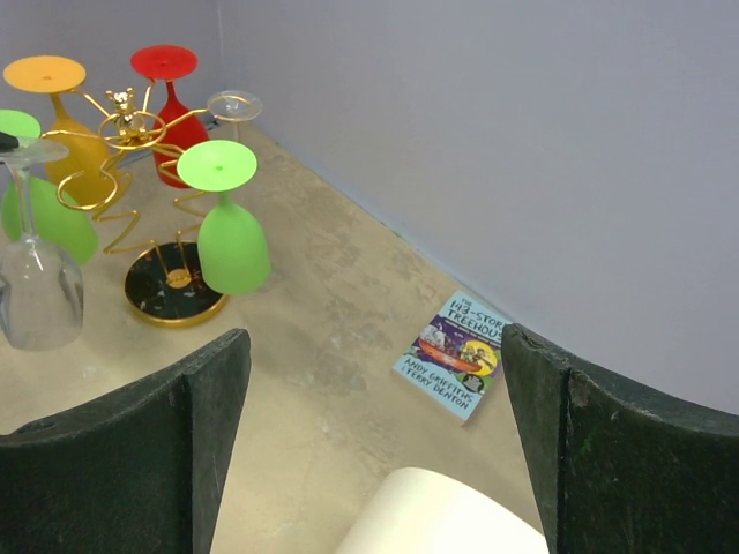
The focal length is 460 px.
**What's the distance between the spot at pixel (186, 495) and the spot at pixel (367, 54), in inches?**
approx 28.7 inches

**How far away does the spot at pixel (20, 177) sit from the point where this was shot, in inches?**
Close to 14.2 inches.

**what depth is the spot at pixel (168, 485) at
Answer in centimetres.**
Maybe 9.1 centimetres.

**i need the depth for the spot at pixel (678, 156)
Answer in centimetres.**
Close to 50.7 centimetres.

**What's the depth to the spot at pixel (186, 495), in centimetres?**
The spot at pixel (186, 495) sits about 9.9 centimetres away.

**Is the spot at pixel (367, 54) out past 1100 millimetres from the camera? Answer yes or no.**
No

